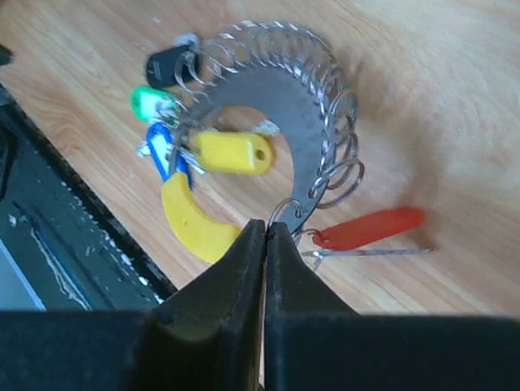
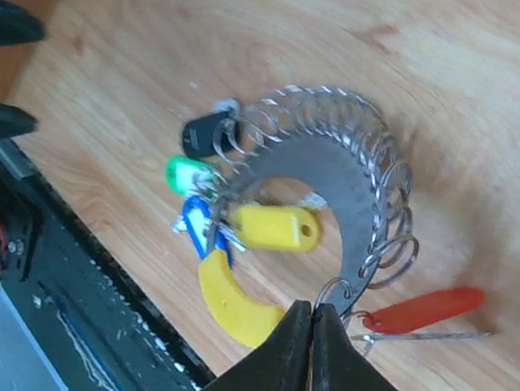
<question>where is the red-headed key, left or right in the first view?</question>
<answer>Right.</answer>
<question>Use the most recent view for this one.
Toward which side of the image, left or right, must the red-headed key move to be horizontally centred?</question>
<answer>Left.</answer>
